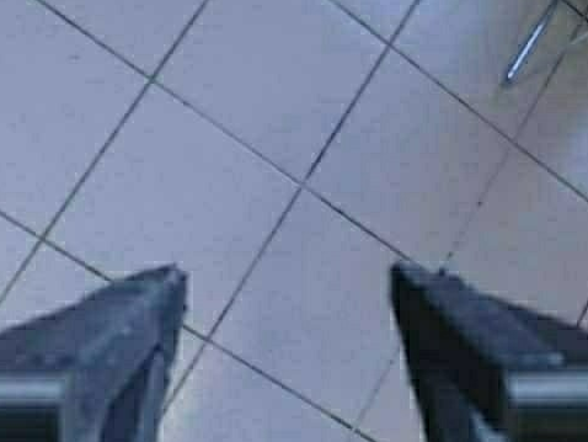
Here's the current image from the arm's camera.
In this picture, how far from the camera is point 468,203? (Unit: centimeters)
140.4
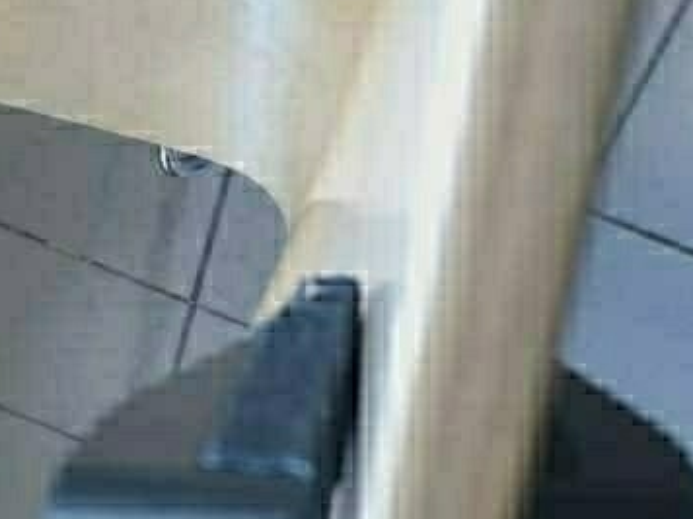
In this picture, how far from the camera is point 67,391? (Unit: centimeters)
129.9
